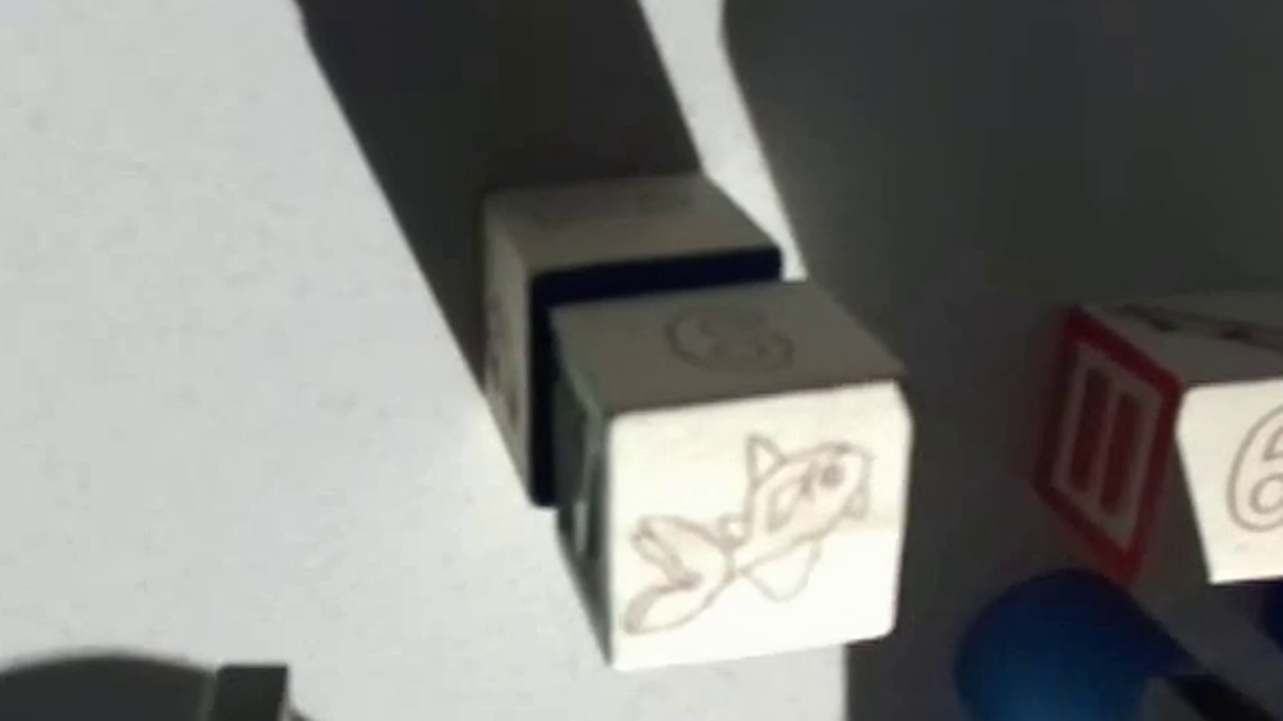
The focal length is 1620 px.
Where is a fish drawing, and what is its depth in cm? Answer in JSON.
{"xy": [808, 498], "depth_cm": 15.9}
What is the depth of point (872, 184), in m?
0.208
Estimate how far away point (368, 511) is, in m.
0.222
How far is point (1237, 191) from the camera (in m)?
0.214
